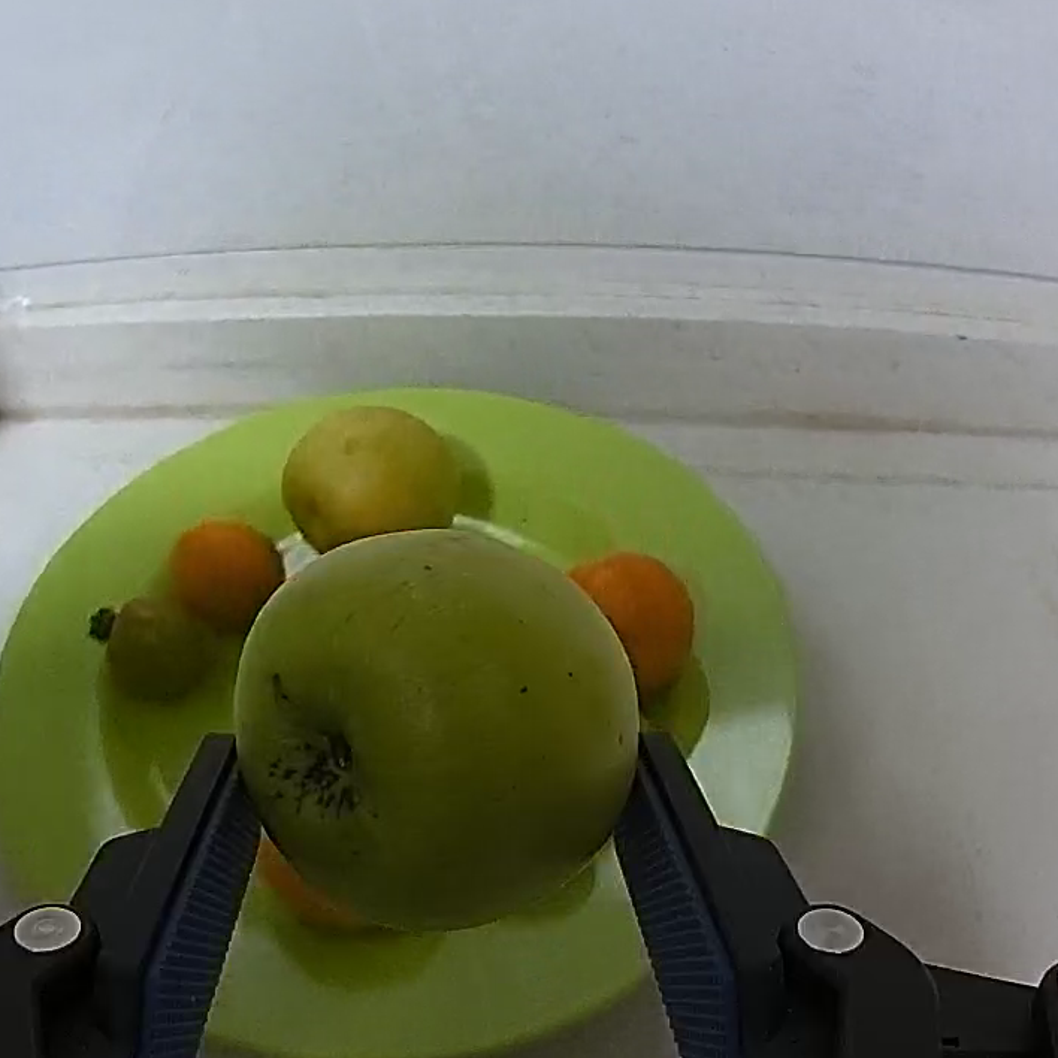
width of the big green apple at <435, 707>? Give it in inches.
2 inches
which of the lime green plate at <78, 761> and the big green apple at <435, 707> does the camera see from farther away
the lime green plate
